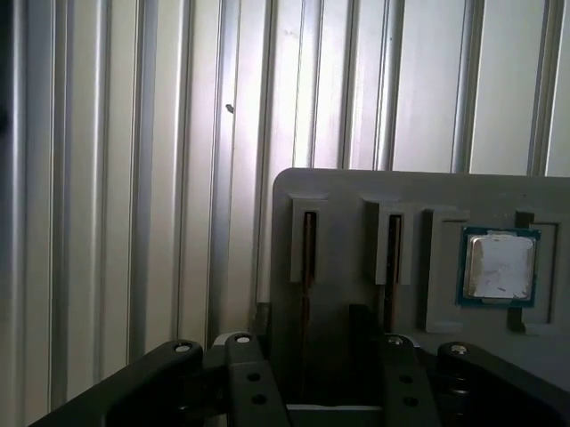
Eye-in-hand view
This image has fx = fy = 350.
Question: Is it more than 8 cm from the camera to the spot at 473,55? Reply YES or NO.
Answer: YES

Question: What's the camera's distance to the spot at 161,144?
Answer: 17.3 cm

Question: Say the depth of the spot at 77,299.
Answer: 17.7 cm

